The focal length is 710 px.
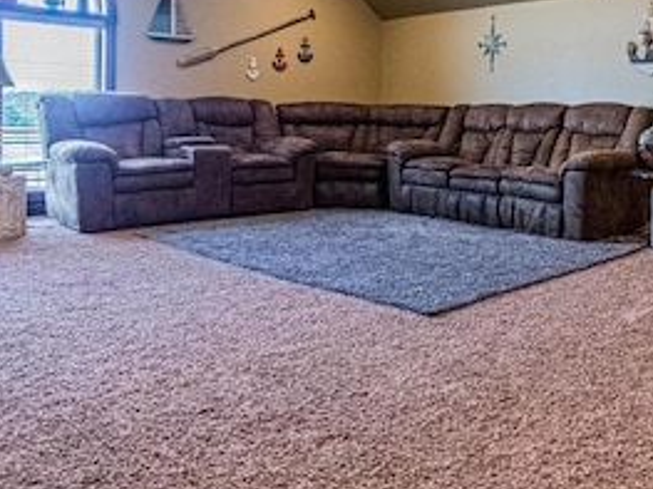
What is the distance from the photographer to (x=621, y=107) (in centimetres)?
522

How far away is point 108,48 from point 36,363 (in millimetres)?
4376

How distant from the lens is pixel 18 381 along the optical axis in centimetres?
259

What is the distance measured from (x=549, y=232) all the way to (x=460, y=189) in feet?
3.10

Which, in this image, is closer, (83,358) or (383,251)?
(83,358)

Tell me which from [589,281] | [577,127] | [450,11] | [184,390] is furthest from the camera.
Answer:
[450,11]

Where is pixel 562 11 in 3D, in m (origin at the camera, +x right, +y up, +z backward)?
(2.13, 2.11, -5.95)

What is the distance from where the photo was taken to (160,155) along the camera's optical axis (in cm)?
623

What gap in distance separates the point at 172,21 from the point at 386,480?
573 cm

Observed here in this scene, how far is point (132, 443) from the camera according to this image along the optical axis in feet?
6.86

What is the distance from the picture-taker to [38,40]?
250 inches

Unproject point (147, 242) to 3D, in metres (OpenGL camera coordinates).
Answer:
(-1.10, 0.05, -5.02)

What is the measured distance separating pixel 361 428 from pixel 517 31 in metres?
5.30

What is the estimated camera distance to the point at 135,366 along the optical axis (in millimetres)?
2661

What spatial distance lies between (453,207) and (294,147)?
1606 mm

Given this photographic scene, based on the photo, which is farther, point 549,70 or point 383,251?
point 549,70

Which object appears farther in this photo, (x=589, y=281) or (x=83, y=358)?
(x=589, y=281)

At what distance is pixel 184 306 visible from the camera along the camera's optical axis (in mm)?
3384

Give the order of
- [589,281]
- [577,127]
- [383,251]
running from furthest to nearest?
1. [577,127]
2. [383,251]
3. [589,281]

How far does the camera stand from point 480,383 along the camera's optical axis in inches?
91.0

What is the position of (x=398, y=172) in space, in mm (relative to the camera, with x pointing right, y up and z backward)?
(652, 634, -6157)

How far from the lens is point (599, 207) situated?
466 cm

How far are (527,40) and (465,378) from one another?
4.81m
